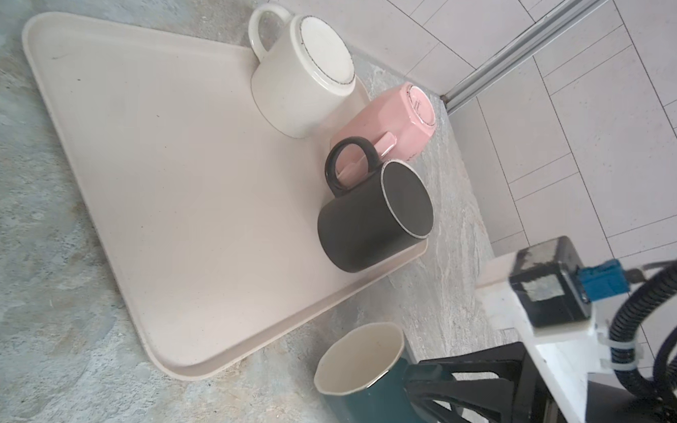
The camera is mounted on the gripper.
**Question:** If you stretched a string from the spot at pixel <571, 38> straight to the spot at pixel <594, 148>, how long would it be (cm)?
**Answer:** about 19.6 cm

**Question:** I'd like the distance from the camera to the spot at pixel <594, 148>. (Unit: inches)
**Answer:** about 23.7 in

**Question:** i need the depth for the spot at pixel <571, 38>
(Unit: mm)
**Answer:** about 641 mm

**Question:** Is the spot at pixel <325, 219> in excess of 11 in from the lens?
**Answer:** yes

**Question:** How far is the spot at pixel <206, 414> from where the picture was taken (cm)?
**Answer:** about 23.2 cm

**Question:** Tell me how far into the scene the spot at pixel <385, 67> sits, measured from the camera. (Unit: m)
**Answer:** about 0.662 m

